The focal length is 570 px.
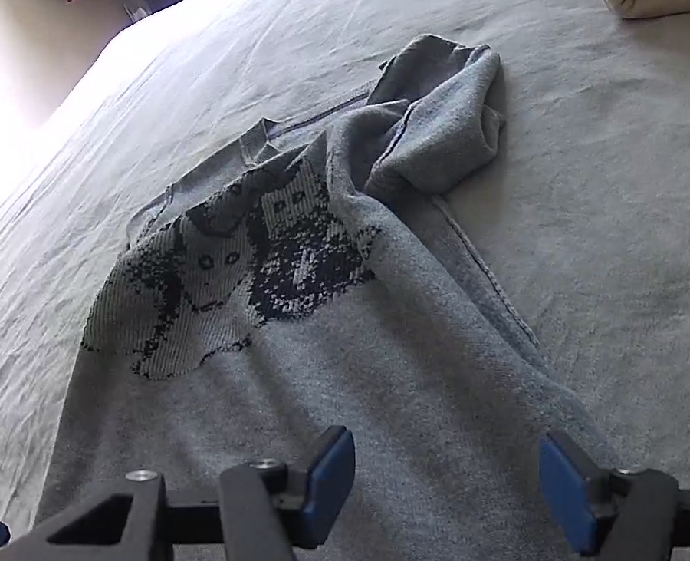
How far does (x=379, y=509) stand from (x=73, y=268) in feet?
1.700

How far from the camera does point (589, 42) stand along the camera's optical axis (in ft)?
1.204

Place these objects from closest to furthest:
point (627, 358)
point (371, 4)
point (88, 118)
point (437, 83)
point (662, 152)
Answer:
point (627, 358)
point (662, 152)
point (437, 83)
point (371, 4)
point (88, 118)

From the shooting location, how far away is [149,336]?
1.269 ft

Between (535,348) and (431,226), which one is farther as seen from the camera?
(431,226)

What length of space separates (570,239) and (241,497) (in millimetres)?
223

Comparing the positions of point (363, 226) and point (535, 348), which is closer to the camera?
point (535, 348)

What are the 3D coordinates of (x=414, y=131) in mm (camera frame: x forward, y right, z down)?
(353, 42, -95)

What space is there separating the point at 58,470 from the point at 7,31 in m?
2.382

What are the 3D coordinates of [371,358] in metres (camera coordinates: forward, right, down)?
(0.277, 0.013, 0.038)

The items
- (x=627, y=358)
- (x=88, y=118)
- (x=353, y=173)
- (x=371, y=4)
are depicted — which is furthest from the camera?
(x=88, y=118)

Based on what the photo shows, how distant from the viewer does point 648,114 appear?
0.291m

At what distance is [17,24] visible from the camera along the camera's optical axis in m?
2.004

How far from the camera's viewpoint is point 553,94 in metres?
0.348

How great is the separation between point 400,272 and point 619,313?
0.103m

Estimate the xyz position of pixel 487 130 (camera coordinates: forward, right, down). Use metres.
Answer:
(0.333, 0.085, -0.092)

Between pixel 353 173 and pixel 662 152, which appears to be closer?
pixel 662 152

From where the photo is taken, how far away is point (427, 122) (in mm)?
349

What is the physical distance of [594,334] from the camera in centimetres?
22.3

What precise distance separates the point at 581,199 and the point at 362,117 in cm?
16.4

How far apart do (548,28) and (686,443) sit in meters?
0.356

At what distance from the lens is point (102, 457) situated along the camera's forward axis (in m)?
0.348

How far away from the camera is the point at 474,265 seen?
0.281 m
